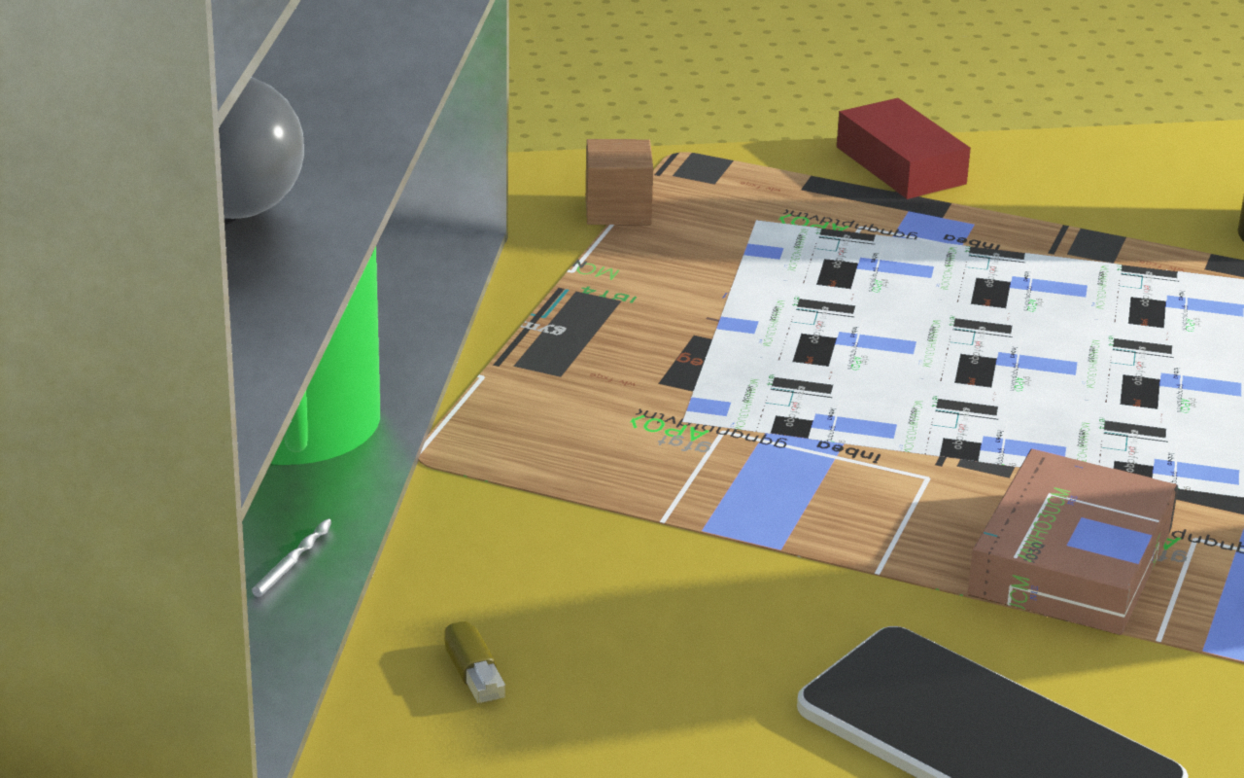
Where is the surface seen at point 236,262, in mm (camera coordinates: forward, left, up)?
(1064, 154, 51)

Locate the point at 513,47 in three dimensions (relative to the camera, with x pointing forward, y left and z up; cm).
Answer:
(345.4, 14.1, 44.3)

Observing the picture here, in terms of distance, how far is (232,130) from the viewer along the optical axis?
105.8 cm

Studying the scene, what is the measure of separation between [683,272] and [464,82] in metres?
0.150

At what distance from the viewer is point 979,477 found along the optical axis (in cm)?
122.7

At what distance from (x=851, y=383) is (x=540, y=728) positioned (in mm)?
305

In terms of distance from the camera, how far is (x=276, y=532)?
116.7 centimetres

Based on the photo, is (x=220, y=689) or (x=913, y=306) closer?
(x=220, y=689)

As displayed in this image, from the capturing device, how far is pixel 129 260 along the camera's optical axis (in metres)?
0.862

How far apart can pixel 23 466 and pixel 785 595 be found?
36.7cm

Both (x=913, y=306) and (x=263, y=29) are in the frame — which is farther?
(x=913, y=306)

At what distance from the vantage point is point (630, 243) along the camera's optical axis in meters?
1.411

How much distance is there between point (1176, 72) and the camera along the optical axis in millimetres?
3439

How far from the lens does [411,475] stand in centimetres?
121.6

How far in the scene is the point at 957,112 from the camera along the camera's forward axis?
3321 mm

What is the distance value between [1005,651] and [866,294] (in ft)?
0.991

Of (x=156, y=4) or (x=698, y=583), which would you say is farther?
(x=698, y=583)
